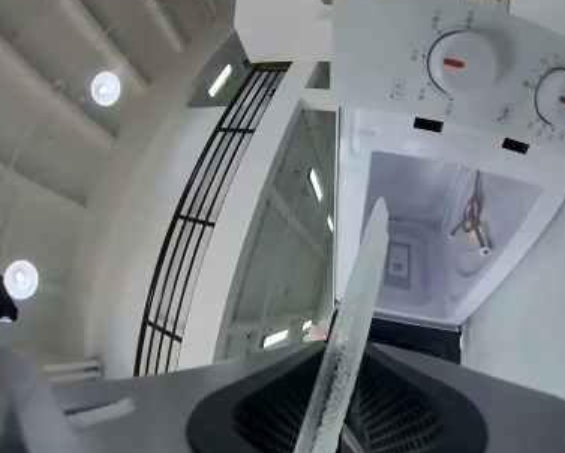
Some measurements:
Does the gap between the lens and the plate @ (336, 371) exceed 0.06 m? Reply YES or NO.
YES
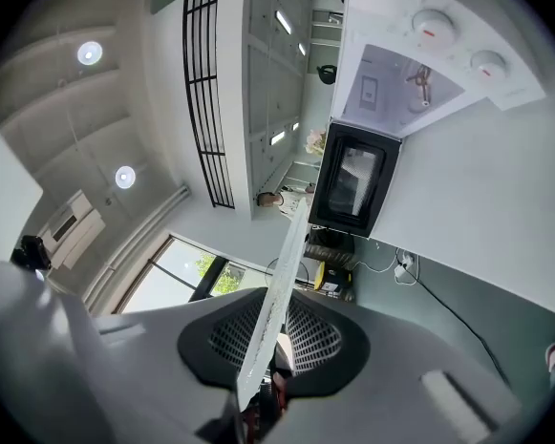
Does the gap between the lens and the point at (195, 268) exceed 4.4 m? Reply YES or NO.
NO
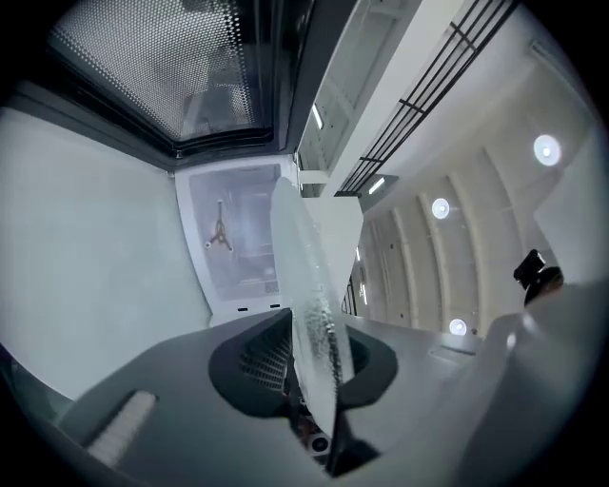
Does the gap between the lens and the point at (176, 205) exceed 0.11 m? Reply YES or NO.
YES
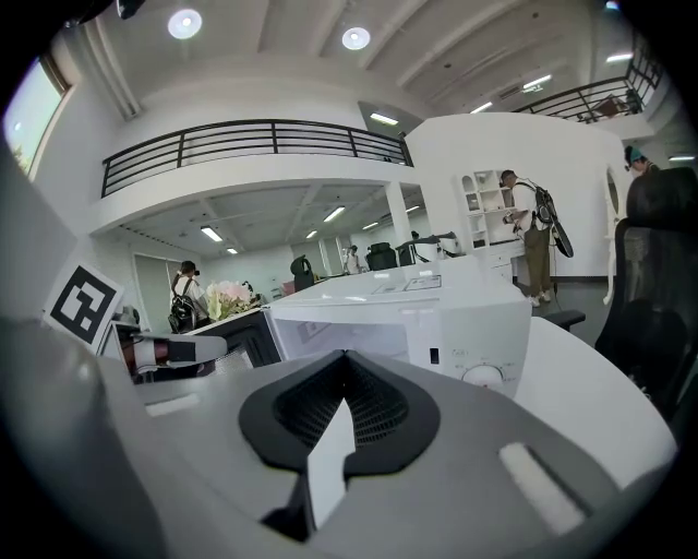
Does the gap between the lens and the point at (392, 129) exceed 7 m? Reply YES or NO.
NO
